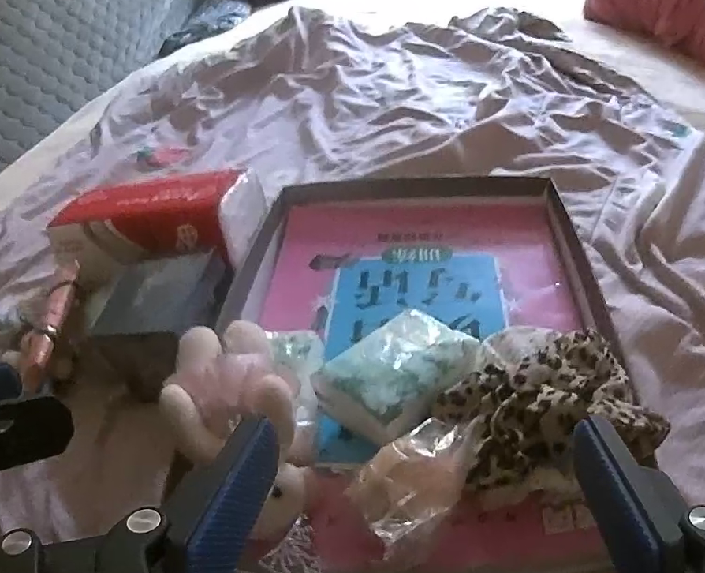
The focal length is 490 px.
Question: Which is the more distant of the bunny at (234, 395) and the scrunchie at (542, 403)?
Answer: the bunny

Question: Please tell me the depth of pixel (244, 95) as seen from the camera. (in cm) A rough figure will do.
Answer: 71 centimeters

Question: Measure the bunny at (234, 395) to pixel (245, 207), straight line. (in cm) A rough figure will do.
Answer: 17 centimeters

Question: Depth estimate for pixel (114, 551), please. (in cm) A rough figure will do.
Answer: 7 centimeters

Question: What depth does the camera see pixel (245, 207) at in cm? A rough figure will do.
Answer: 34 centimeters

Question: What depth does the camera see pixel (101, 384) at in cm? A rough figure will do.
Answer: 31 centimeters

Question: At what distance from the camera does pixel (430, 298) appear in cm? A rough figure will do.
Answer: 32 centimeters

